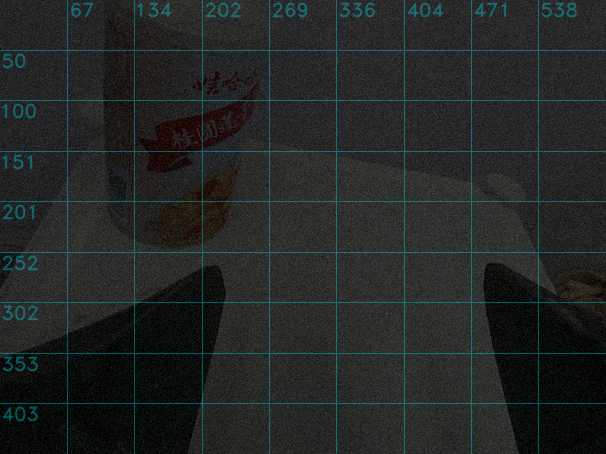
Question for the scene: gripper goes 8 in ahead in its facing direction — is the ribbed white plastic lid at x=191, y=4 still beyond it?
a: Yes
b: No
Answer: b
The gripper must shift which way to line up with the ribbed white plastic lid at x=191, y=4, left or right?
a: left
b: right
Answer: a
